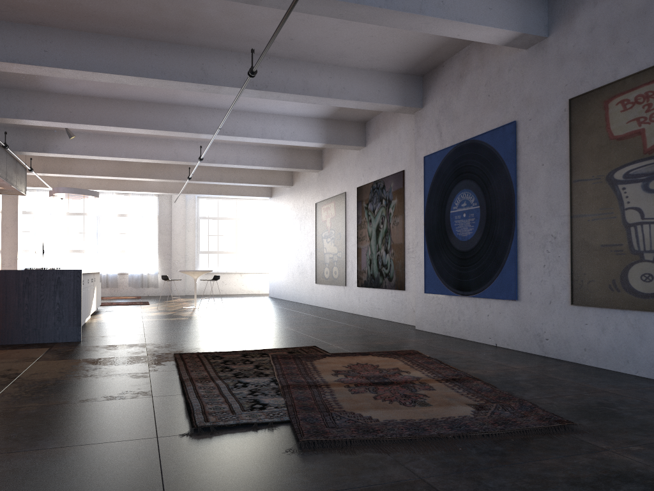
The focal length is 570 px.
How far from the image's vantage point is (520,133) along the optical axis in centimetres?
659

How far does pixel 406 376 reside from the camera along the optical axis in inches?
192

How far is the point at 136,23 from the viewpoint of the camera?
692 cm

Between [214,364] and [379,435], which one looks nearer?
[379,435]

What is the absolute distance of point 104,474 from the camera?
2.65 meters

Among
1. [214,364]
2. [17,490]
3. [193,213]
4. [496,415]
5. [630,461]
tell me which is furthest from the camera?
[193,213]

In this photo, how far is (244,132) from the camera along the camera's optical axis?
10.7 m

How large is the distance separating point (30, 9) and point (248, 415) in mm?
5743

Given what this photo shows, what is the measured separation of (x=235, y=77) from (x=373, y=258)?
4664 mm

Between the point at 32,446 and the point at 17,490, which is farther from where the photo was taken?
the point at 32,446

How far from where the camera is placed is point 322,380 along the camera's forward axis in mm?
4724

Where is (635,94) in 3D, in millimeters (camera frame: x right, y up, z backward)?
(2540, 1459, -5048)

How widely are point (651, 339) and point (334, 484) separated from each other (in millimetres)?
3595

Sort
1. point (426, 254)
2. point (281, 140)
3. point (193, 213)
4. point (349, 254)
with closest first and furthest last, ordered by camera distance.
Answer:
point (426, 254) < point (281, 140) < point (349, 254) < point (193, 213)

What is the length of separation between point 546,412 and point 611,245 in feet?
7.59

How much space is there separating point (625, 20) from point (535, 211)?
6.78 feet

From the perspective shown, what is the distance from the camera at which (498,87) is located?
6.99 metres

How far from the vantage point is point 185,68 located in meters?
7.59

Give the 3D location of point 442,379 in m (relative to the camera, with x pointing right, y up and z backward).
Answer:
(0.77, -1.01, -4.73)

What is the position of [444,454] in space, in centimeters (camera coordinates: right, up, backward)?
(48, -101, -291)

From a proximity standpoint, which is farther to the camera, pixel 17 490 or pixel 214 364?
pixel 214 364

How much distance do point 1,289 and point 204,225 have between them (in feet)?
48.3

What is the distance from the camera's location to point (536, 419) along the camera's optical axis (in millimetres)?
3465
